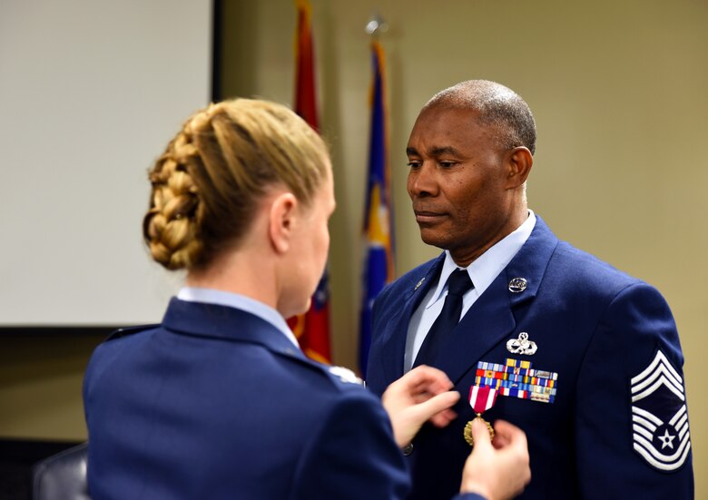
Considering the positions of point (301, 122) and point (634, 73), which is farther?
point (634, 73)

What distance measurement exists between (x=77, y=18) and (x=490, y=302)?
339 centimetres

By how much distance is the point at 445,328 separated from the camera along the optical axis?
5.28 feet

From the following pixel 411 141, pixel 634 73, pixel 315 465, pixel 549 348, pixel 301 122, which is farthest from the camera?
pixel 634 73

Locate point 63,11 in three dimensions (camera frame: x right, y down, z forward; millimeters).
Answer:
(-1536, -1265, 4137)

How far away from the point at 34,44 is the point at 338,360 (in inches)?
93.3

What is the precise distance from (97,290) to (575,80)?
2736 mm

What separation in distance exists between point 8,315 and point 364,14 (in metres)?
2.51

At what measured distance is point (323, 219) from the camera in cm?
104

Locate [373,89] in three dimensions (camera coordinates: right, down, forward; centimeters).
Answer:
(10, -86, 420)

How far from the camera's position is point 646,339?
138 cm

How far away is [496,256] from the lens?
1.65 m

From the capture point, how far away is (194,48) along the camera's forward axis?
165 inches

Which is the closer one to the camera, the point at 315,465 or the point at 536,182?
the point at 315,465

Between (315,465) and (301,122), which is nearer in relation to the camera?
(315,465)

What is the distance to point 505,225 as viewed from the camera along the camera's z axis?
1.70 m

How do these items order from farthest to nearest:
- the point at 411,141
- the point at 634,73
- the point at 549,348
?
the point at 634,73, the point at 411,141, the point at 549,348

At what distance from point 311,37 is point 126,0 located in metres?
1.00

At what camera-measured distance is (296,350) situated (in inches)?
38.9

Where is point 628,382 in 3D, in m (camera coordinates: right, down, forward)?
(0.48, 0.23, 1.36)

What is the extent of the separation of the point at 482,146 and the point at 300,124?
29.5 inches

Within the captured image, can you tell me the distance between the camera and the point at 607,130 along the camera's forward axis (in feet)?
13.1

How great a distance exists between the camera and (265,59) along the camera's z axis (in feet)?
14.8
